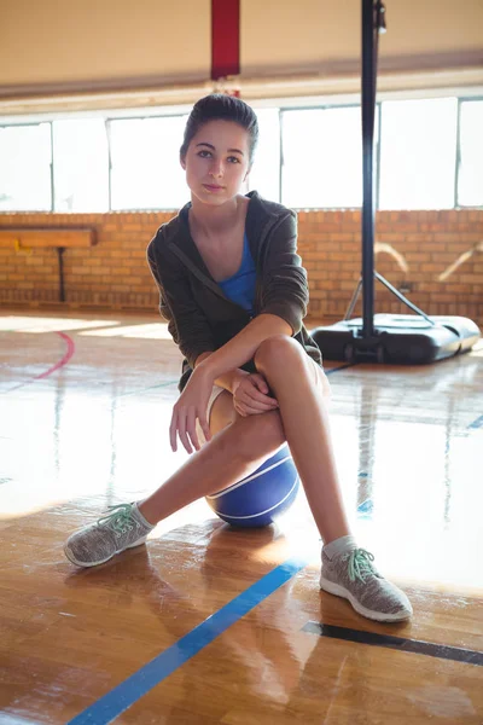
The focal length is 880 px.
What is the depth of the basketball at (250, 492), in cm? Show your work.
Edge pixels: (216, 515), (294, 462)
True size ≈ 20.7 cm
Size in pixels = √((294 - 216)² + (515 - 462)²) = 94 px
Depth = focal length × true size / size in pixels = 880 × 20.7 / 94 = 193.8 cm
